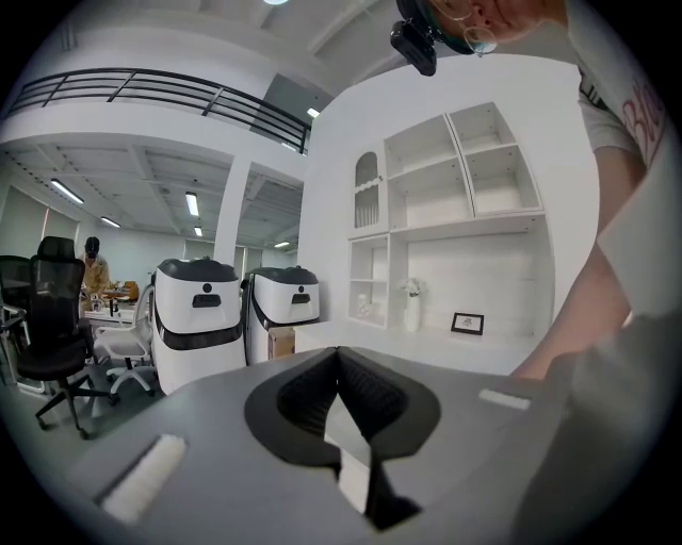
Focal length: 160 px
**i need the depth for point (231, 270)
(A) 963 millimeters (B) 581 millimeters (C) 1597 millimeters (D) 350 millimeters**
(A) 963 millimeters

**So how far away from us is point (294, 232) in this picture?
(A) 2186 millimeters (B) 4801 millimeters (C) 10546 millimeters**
(B) 4801 millimeters

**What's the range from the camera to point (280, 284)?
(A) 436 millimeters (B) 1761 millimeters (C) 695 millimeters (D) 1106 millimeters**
(D) 1106 millimeters

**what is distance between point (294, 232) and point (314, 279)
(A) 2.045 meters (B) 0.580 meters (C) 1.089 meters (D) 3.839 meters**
(D) 3.839 meters

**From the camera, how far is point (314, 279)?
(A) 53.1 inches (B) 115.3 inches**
(A) 53.1 inches

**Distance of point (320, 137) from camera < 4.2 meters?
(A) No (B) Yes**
(B) Yes

